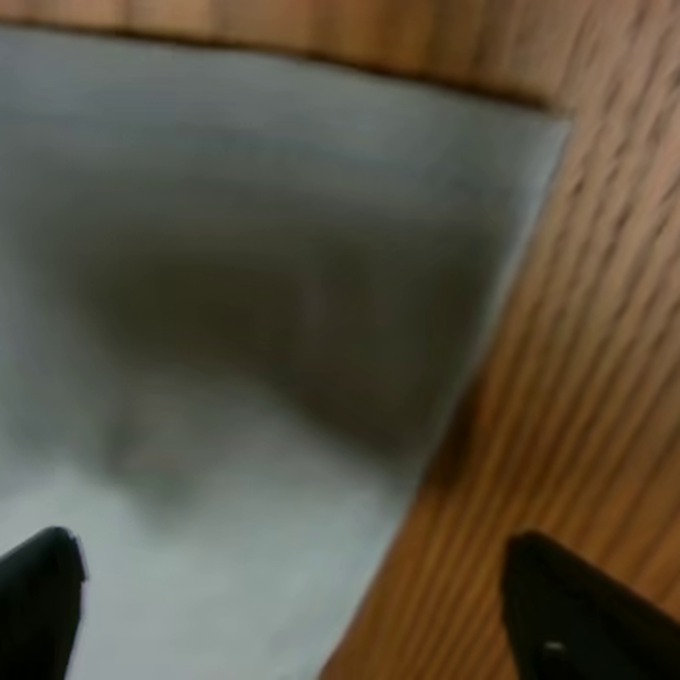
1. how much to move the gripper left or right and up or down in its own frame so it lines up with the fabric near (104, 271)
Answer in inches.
left: 1.0 inches, then up: 1.8 inches
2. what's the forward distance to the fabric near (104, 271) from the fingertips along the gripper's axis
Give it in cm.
0.8 centimetres
